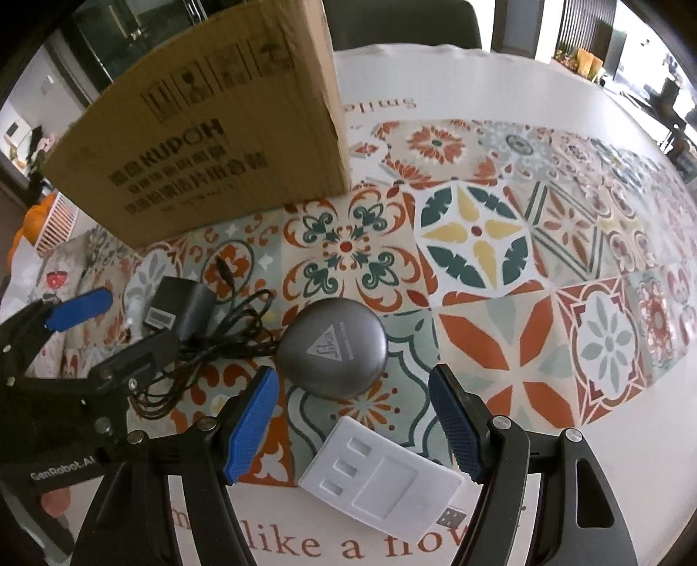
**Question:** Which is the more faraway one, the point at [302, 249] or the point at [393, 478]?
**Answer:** The point at [302, 249]

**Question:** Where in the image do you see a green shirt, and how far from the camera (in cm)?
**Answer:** I don't see a green shirt.

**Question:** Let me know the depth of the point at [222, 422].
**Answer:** Roughly 7.6 centimeters

